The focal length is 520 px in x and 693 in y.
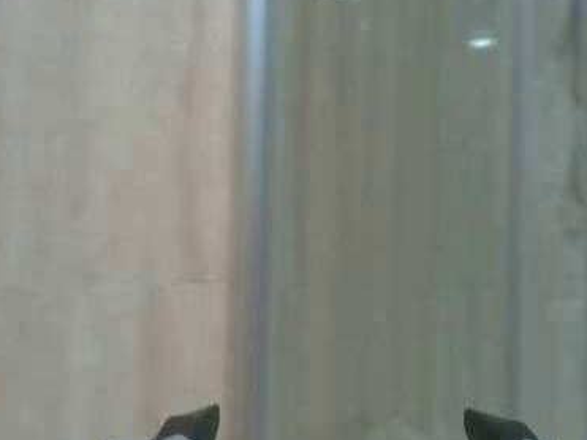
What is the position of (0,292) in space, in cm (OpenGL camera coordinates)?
(-28.7, -5.4, -51.4)

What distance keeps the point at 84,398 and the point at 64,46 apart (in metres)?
0.289

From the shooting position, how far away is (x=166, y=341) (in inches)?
25.68

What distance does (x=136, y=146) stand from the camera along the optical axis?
2.085ft

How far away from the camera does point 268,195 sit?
77.2 centimetres

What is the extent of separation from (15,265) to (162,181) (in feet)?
0.623

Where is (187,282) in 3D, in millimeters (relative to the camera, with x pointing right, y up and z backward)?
(-139, -62, -680)

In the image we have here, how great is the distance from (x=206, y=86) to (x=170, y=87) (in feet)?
0.201

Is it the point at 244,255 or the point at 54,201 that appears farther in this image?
the point at 244,255

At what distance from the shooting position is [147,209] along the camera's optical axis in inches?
25.29

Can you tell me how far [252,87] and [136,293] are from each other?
294mm

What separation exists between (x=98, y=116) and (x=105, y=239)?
106mm

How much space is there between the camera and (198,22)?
71.5cm

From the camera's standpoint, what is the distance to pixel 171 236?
2.187ft

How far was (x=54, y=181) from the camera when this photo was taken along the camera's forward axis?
55.8 cm

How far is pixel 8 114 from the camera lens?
52.8 centimetres

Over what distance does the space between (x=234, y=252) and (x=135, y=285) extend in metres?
0.162

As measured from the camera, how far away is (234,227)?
0.746 m

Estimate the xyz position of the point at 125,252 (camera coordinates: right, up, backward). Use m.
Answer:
(-0.198, -0.029, -0.617)
